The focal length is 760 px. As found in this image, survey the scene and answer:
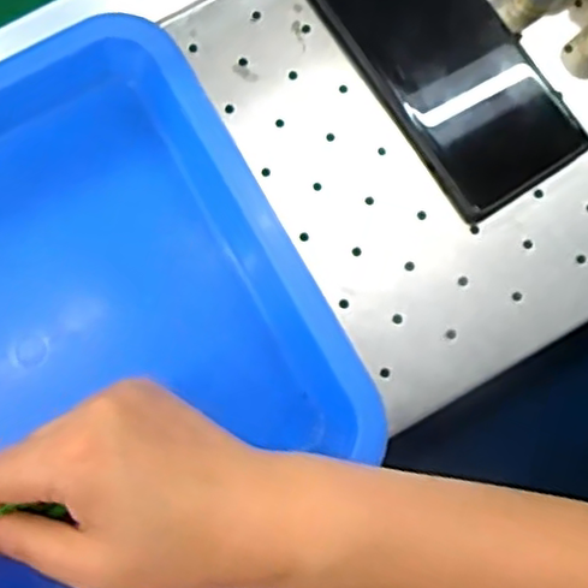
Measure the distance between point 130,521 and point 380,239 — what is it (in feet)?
0.670

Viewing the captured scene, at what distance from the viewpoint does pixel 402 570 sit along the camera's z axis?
0.972 feet

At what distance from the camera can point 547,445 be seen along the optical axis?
1099 mm

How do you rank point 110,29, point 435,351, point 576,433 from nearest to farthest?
point 110,29 → point 435,351 → point 576,433

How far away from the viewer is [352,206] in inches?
15.90

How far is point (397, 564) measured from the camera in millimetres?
296

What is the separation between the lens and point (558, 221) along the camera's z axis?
1.376 feet

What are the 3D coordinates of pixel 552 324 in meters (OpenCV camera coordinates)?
(0.127, 0.013, 0.412)

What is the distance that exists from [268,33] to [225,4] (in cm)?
2.9

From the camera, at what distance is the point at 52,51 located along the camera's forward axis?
13.90 inches

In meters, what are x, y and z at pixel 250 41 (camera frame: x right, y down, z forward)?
(-0.024, -0.137, 0.404)

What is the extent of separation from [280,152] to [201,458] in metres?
0.182

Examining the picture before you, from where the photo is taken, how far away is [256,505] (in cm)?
28.0

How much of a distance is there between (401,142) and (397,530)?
0.661 ft

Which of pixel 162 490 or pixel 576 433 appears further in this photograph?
pixel 576 433

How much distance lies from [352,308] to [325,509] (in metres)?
0.130

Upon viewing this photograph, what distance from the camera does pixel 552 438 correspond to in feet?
3.611

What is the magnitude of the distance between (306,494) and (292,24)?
248 mm

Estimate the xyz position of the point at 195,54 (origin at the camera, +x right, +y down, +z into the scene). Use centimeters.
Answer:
(-5.3, -12.9, 39.8)

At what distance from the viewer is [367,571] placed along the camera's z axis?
0.292 metres

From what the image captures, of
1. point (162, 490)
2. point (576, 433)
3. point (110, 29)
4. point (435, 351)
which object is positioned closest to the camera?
point (162, 490)

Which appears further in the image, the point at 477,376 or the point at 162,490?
the point at 477,376

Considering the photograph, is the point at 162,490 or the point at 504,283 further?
the point at 504,283
